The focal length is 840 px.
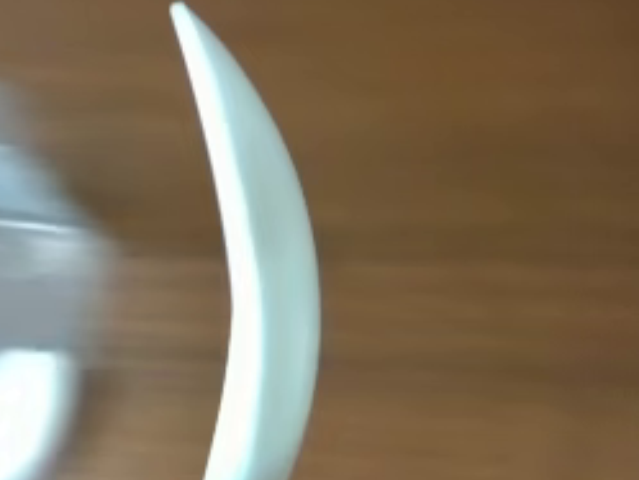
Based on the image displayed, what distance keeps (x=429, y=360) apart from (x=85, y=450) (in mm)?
127

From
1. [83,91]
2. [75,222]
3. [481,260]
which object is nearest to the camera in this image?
[481,260]

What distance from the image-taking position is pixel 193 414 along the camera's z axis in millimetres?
292

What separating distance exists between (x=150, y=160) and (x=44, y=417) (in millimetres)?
108

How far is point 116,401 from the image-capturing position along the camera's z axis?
0.978 ft

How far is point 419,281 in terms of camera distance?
0.30 meters

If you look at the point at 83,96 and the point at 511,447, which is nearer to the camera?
the point at 511,447

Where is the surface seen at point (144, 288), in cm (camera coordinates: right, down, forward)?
(-6.7, 1.9, 31.1)

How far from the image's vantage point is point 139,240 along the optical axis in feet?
1.04

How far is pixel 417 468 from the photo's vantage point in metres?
0.28

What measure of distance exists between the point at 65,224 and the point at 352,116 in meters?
0.12

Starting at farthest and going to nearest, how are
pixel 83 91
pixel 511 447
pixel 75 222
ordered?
1. pixel 83 91
2. pixel 75 222
3. pixel 511 447

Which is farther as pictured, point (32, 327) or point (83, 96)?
point (83, 96)

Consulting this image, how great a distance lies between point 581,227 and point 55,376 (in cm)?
19.5

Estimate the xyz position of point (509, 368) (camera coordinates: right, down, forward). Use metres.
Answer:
(0.061, 0.042, 0.283)

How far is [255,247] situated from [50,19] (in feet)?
1.01

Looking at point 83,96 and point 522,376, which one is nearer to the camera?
point 522,376

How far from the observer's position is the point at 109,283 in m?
0.31

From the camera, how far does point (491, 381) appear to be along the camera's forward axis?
28.2 cm

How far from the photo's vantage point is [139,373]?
30.1 centimetres

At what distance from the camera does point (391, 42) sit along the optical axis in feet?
1.08

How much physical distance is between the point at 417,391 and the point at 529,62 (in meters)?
0.13

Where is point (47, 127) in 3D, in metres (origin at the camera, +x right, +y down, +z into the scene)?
(-0.116, -0.048, 0.342)
